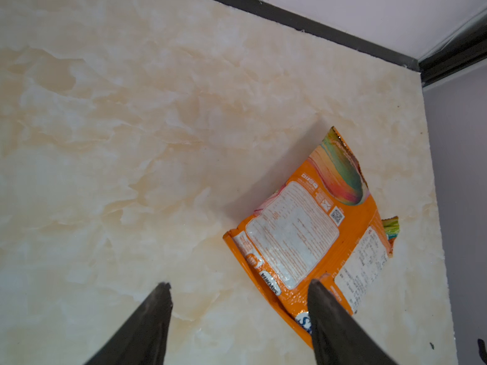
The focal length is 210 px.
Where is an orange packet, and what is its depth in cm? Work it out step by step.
Pixel: (313, 233)
Edge pixels: (265, 297), (369, 193)
Apparent span = √((369 - 265)² + (297 - 193)²) = 147 px
Physical span ≈ 13.1 cm
Depth = focal length · physical span / apparent span = 210 · 13.1 / 147 = 18.7 cm
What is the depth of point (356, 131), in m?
0.256
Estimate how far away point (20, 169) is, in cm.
14.4
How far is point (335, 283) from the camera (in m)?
0.170
